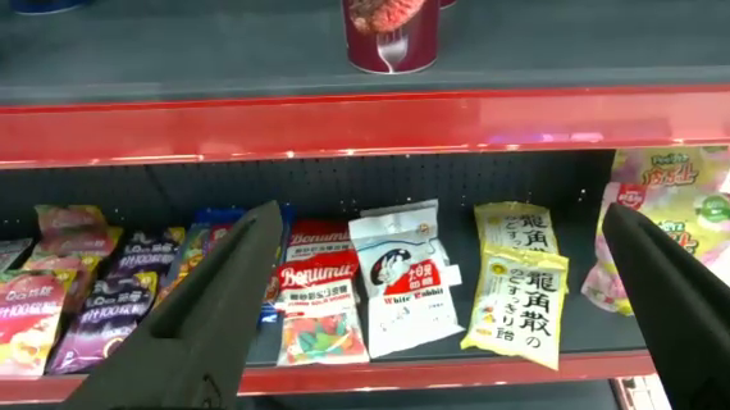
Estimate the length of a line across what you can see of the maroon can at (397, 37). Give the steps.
Physical span ≈ 6.1 cm
Edge pixels: (346, 37), (437, 37)
Apparent span = 437 - 346 = 91 px
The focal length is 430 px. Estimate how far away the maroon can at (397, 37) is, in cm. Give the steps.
Depth = focal length × physical span / apparent span = 430 × 6.1 / 91 = 28.8 cm
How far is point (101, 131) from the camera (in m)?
0.282
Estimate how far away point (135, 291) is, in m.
0.667
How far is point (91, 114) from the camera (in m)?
0.278
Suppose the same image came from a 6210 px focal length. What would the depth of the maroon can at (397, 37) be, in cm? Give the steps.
Depth = focal length × physical span / apparent span = 6210 × 6.1 / 91 = 416.3 cm
